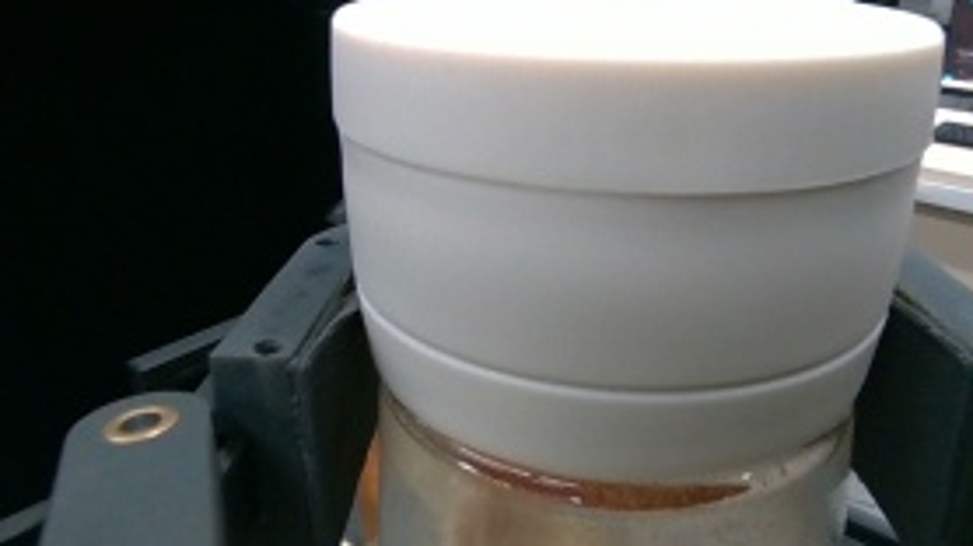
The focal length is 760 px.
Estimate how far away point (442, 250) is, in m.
0.065
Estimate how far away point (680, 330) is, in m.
0.063
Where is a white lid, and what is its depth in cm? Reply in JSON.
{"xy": [519, 78], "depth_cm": 5.6}
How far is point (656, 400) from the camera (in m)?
0.066
